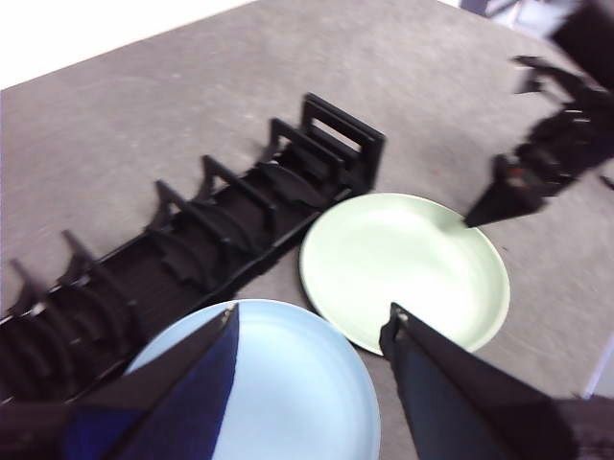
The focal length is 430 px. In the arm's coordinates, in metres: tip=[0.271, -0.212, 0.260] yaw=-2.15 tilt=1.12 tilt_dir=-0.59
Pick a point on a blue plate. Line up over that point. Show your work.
Blue plate: at (303, 402)
Going straight down, the gripper lands: below the image
Gap right in the image ≈ -0.003 m
Gap up in the image ≈ 0.078 m
Image right, in the arm's axes = (cos(yaw), sin(yaw)) = (cos(-2.15), sin(-2.15)) = (-0.547, -0.837)
Image up, in the arm's axes = (-sin(yaw), cos(yaw)) = (0.837, -0.547)
Move = gap right × image right + gap up × image up = -0.003 × (-0.547, -0.837) + 0.078 × (0.837, -0.547) = (0.067, -0.040) m
New position = tip + move = (0.271, -0.212) + (0.067, -0.040) = (0.338, -0.252) m
Length of the move = √(0.067² + (-0.040)²) = 0.078 m
Lined up to begin with (within 0.02 m)? 0.078 ≥ 0.02, so no
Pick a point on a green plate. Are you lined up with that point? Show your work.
Green plate: at (378, 249)
Going straight down, the gripper lands: below the image
Gap right in the image ≈ 0.075 m
Gap up in the image ≈ 0.239 m
Image right, in the arm's axes = (cos(yaw), sin(yaw)) = (cos(-2.15), sin(-2.15)) = (-0.547, -0.837)
Image up, in the arm's axes = (-sin(yaw), cos(yaw)) = (0.837, -0.547)
Move = gap right × image right + gap up × image up = 0.075 × (-0.547, -0.837) + 0.239 × (0.837, -0.547) = (0.159, -0.194) m
New position = tip + move = (0.271, -0.212) + (0.159, -0.194) = (0.430, -0.406) m
Length of the move = √(0.159² + (-0.194)²) = 0.251 m
Lined up (within 0.02 m)? 0.251 ≥ 0.02, so no
